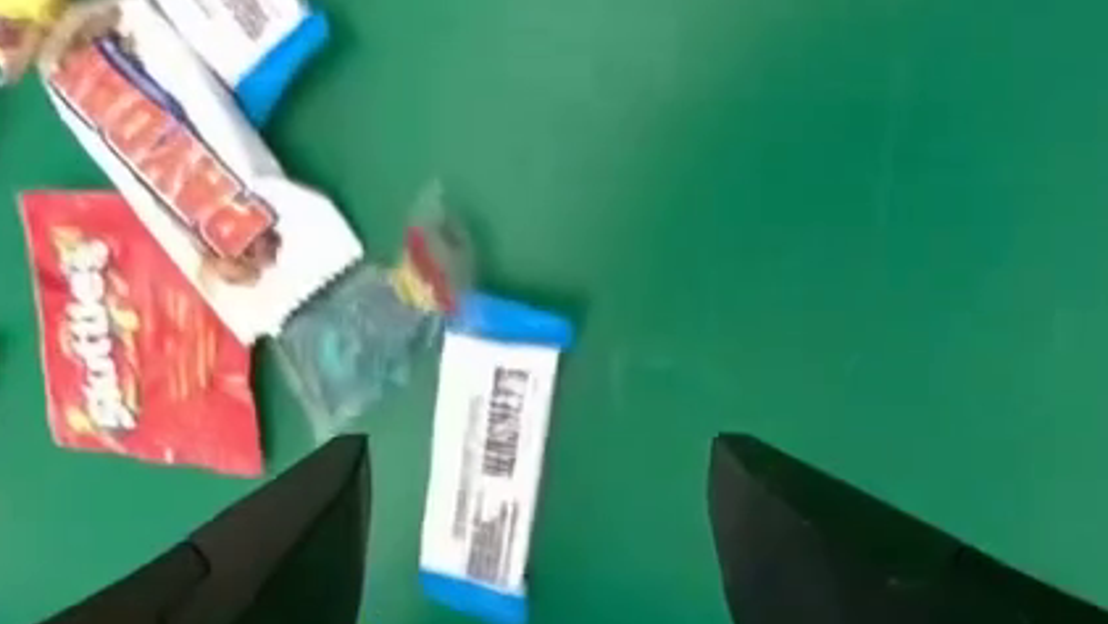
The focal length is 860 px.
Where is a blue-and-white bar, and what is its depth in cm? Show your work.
Location: (488, 467)
Edge pixels: (429, 449), (543, 469)
Span in the image = √((543 - 429)² + (469 - 449)²) = 116 px
Actual span ≈ 3.2 cm
Distance = focal length · actual span / span in the image = 860 · 3.2 / 116 = 23.7 cm
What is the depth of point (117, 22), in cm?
22.2
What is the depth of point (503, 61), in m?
0.21
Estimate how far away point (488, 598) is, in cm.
24.3
